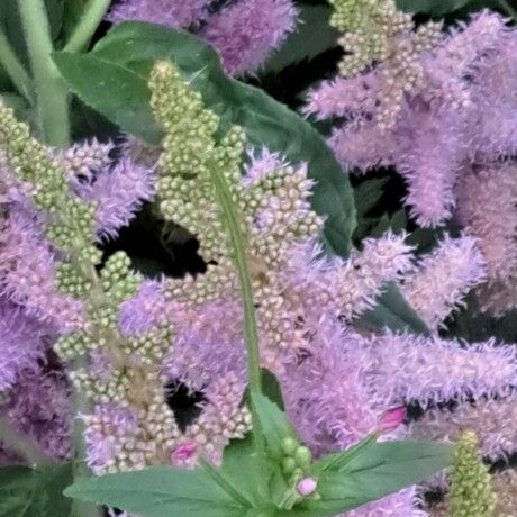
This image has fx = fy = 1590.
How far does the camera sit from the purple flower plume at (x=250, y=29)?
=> 42.7 centimetres.
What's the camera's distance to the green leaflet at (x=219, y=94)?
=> 39.5 centimetres.
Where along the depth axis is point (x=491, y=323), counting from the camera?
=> 45.8 centimetres.
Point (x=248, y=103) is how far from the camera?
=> 39.6 centimetres.
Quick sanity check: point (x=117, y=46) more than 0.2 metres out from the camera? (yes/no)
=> Yes.
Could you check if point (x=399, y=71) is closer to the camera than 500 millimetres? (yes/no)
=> Yes.
